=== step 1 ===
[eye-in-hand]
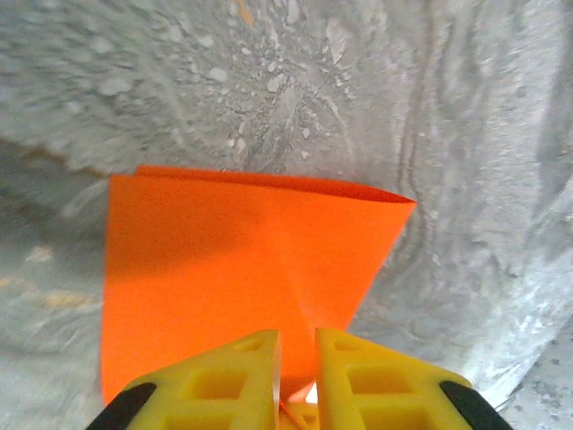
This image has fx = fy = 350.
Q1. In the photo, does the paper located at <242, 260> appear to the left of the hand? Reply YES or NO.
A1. YES

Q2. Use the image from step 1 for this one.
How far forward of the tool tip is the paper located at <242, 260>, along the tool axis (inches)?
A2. 1.1 inches

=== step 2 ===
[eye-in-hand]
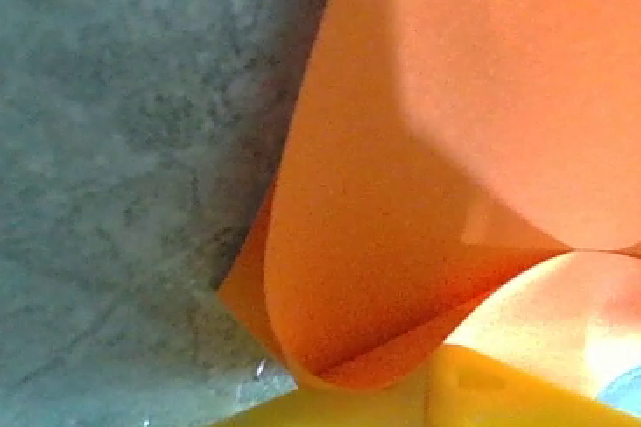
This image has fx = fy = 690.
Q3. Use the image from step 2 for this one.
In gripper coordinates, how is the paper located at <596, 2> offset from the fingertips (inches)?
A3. 0.6 inches right, 2.1 inches up, 0.2 inches back

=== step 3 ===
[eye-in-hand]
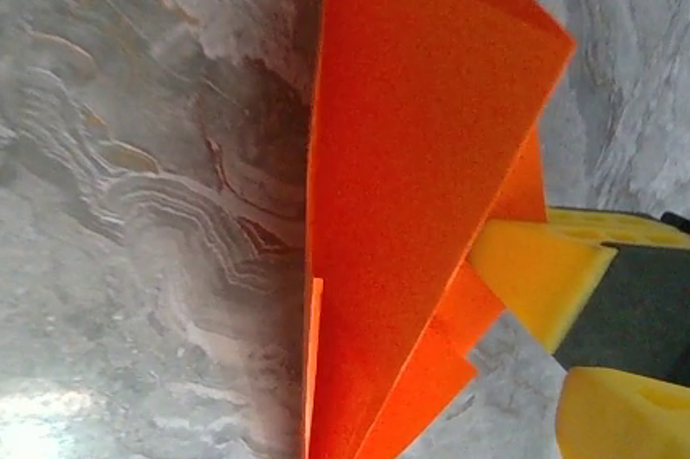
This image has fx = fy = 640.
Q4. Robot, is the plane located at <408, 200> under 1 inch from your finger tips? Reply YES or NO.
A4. NO

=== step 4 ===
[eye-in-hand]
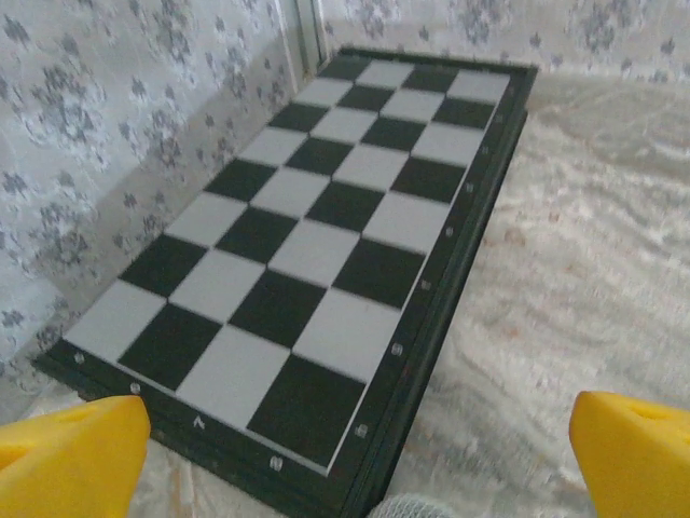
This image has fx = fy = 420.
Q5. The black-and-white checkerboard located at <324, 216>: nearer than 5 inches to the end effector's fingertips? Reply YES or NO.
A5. NO

